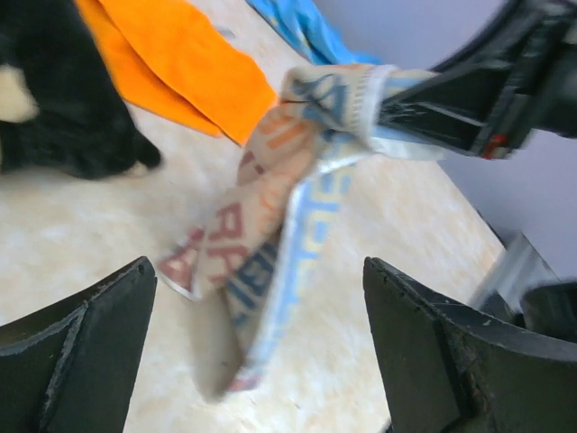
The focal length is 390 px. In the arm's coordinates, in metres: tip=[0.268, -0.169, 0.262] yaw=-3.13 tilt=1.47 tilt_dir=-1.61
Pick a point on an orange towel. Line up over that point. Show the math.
Orange towel: pixel (183, 76)
Where the gripper would land: (143, 382)
Gap right in the image ≈ -0.015 m, after correcting for the viewing angle (in raw pixels, the point is right of the landing spot)
Gap up in the image ≈ 0.360 m
Image right, in the arm's axes = (cos(yaw), sin(yaw)) = (cos(-3.13), sin(-3.13)) = (-1.000, -0.012)
Image up, in the arm's axes = (-sin(yaw), cos(yaw)) = (0.012, -1.000)
Move = gap right × image right + gap up × image up = -0.015 × (-1.000, -0.012) + 0.360 × (0.012, -1.000) = (0.019, -0.360) m
New position = tip + move = (0.268, -0.169) + (0.019, -0.360) = (0.287, -0.529) m
Length of the move = √(0.019² + (-0.360)²) = 0.361 m
Lined up to begin with (within 0.02 m)? 0.361 ≥ 0.02, so no
